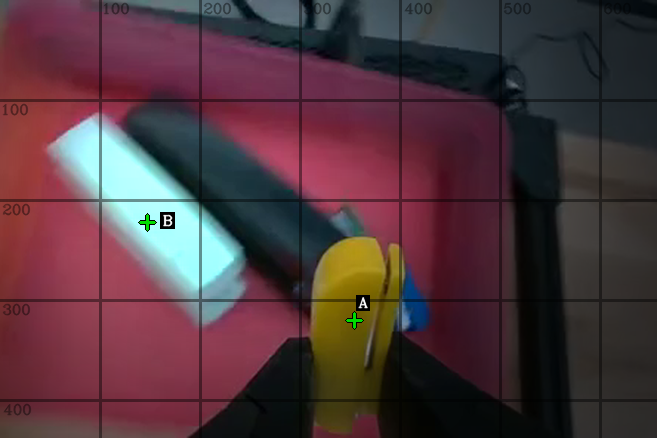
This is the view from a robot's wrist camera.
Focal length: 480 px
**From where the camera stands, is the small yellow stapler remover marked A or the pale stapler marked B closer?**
small yellow stapler remover

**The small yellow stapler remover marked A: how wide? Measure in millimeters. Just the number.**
15

